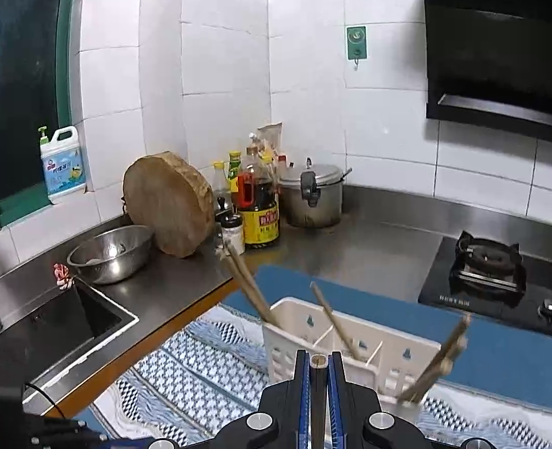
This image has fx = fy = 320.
The direct distance between the basket at column 397, row 358 and the sink at column 44, row 323 works out to 90.5 centimeters.
From the viewpoint, the point at column 371, row 44 is farther than the point at column 367, row 374 by approximately 67.6 centimeters.
Along the camera's viewing axis, the point at column 244, row 184 is 89.2 centimeters out.
Of the sink at column 44, row 323 and the basket at column 397, row 358, the camera is farther from the sink.
Measured from the camera, the point at column 331, row 118 is 110.7 centimeters away.
